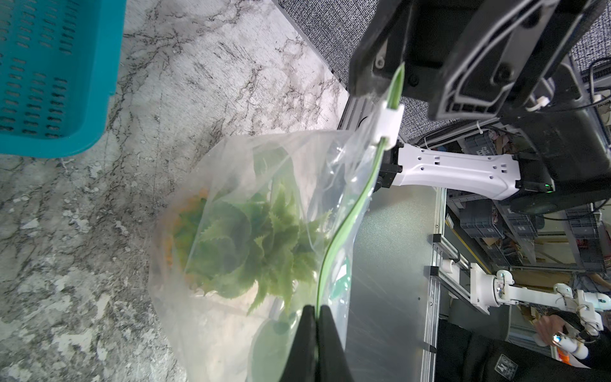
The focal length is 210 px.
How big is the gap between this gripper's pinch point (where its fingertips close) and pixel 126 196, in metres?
0.288

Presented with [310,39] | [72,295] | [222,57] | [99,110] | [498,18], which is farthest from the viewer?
[310,39]

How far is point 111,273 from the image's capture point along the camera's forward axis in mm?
244

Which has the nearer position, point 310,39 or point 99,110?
point 99,110

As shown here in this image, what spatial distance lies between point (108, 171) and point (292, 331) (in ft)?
0.921

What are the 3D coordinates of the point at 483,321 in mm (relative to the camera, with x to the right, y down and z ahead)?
(718, 496, 890)

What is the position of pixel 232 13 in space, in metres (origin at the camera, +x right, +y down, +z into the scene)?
(-0.145, -0.310, 0.390)

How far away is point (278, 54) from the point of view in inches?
17.45

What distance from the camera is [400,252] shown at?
616mm

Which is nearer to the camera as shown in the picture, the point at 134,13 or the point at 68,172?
the point at 68,172

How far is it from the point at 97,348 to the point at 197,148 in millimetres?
245

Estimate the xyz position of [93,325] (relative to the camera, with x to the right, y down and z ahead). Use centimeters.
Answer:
(-23.7, 13.2, 23.0)

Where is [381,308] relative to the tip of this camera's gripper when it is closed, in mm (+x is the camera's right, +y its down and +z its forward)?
(170, 211, 430)

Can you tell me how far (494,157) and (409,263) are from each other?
377mm

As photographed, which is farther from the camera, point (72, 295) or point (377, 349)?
point (377, 349)

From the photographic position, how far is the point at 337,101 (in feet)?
1.766

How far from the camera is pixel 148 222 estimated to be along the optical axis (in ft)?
0.891

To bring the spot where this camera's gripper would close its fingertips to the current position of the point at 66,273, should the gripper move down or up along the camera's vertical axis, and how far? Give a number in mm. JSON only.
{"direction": "down", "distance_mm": 27}

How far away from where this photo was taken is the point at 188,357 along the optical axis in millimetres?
256

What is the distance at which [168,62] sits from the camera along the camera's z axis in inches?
12.32

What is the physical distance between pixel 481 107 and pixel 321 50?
0.574 meters

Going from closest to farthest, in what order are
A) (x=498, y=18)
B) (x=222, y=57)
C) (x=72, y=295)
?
(x=498, y=18) → (x=72, y=295) → (x=222, y=57)

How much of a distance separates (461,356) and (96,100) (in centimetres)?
115.2

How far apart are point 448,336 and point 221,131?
3.482 ft

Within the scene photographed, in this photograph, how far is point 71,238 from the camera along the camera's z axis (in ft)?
0.753

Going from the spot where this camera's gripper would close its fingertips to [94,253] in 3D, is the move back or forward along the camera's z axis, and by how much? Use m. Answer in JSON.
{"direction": "forward", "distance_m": 0.143}

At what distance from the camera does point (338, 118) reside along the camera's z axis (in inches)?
20.90
